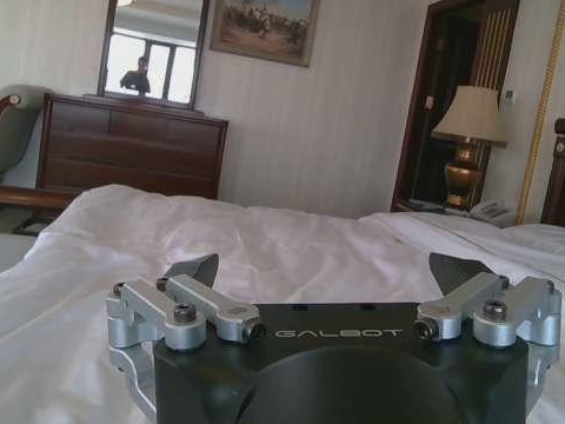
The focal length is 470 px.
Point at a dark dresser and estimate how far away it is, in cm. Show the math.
Pixel: (100, 141)
Endpoints: (42, 139), (221, 157)
Apparent span = √((221 − 42)² + (157 − 139)²) = 180 px
Physical span ≈ 112.1 cm
Distance from the camera = focal length × physical span ÷ apparent span = 470 × 112.1 ÷ 180 = 292.7 cm
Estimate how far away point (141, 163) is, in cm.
305.3
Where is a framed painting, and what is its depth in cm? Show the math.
Pixel: (265, 18)
Endpoints: (215, 9), (315, 28)
Apparent span = √((315 − 215)² + (28 − 9)²) = 102 px
Physical span ≈ 78.6 cm
Distance from the camera = focal length × physical span ÷ apparent span = 470 × 78.6 ÷ 102 = 362.2 cm
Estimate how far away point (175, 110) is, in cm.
321.6
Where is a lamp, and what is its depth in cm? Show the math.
Pixel: (471, 124)
Endpoints: (446, 179), (494, 90)
Apparent span = √((494 − 446)² + (179 − 90)²) = 101 px
Physical span ≈ 58.0 cm
Distance from the camera = focal length × physical span ÷ apparent span = 470 × 58.0 ÷ 101 = 269.9 cm
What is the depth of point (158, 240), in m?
1.181
